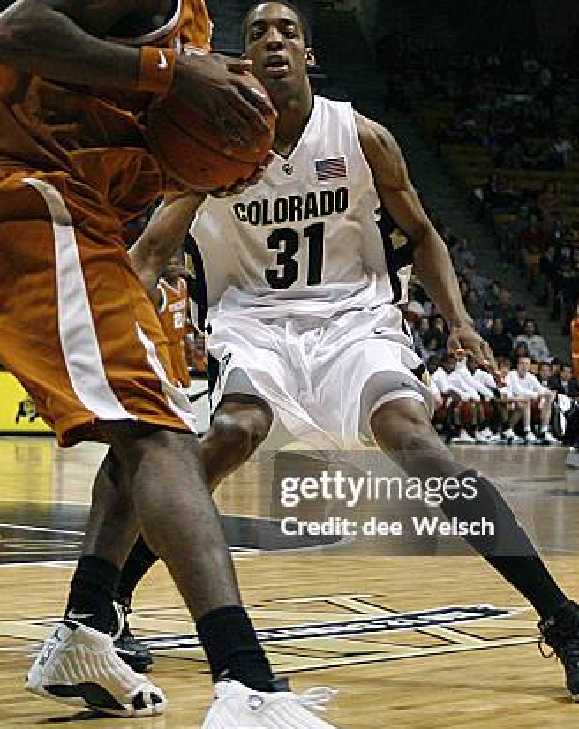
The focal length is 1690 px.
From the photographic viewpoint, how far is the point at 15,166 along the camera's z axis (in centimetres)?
332

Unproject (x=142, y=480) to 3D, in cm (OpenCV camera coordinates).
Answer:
(-27, 21, 309)

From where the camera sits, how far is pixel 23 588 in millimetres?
5844

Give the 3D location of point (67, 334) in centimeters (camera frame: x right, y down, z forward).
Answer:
(-42, -6, 317)

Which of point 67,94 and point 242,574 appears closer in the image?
point 67,94

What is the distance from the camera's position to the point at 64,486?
37.7ft

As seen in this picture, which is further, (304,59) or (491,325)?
(491,325)

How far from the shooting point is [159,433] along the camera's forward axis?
3.14 m

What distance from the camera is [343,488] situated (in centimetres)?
1327

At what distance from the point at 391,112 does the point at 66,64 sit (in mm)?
28034

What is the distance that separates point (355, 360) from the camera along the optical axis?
4.64 m

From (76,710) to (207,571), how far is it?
0.85 m

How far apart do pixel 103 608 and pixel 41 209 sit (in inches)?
38.4

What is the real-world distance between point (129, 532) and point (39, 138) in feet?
3.23

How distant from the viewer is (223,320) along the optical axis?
4.91 m

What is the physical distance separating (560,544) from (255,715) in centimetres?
563

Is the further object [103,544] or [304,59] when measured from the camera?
[304,59]

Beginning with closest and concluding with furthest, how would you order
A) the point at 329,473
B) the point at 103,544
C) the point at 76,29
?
the point at 76,29 < the point at 103,544 < the point at 329,473

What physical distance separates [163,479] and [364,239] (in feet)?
6.66

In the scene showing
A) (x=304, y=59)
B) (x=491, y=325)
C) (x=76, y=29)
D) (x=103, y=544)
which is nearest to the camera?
(x=76, y=29)

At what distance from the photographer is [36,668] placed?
3639 millimetres

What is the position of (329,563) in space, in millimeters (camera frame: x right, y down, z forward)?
(164, 825, 7005)

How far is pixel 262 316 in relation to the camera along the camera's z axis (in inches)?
193
